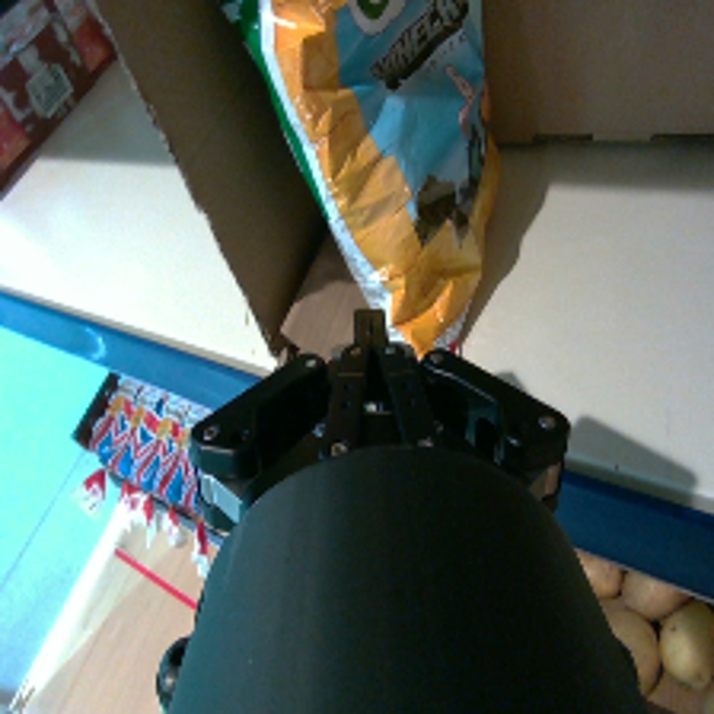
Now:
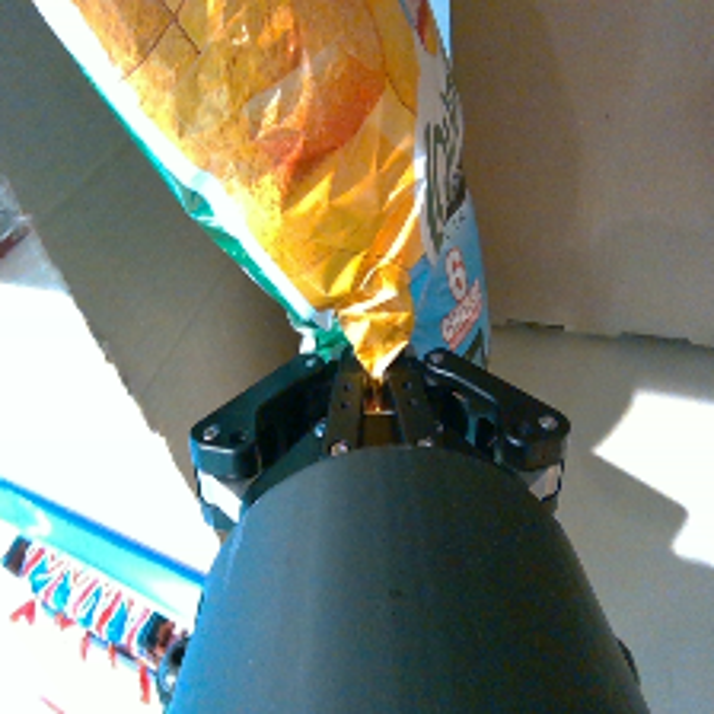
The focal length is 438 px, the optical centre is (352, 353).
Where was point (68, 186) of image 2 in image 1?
out of view
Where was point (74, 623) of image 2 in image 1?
[139, 489]
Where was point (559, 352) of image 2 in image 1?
[586, 163]
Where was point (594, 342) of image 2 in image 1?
[623, 151]
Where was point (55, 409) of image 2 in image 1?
[110, 255]
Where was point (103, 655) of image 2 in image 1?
[165, 516]
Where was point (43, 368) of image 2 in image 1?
[96, 223]
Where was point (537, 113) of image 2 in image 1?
out of view
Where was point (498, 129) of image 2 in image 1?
out of view
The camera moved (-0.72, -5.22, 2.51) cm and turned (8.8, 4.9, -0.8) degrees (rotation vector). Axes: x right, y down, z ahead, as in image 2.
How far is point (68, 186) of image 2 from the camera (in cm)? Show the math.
Same point in image 1: out of view, so can't triangulate
Depth by eye ≈ 15.8 cm
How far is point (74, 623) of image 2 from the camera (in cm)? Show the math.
Same point in image 1: (139, 489)
Lens distortion: too large to triangulate
Depth by eye ≈ 109.3 cm
